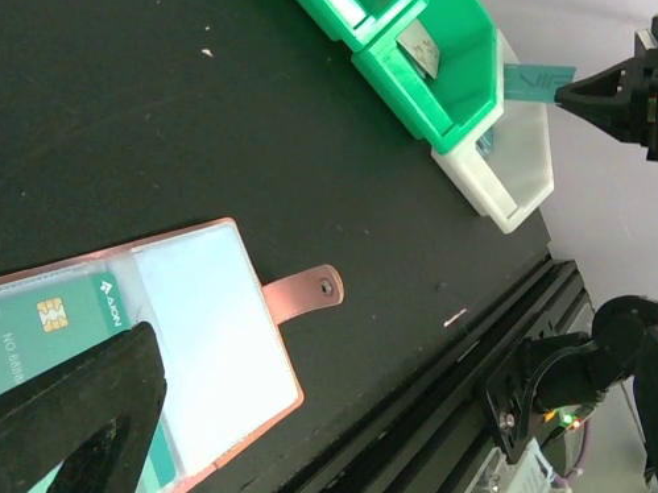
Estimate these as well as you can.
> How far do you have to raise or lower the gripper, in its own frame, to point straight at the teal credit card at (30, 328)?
49 mm down
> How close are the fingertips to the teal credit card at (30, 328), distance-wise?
around 148 mm
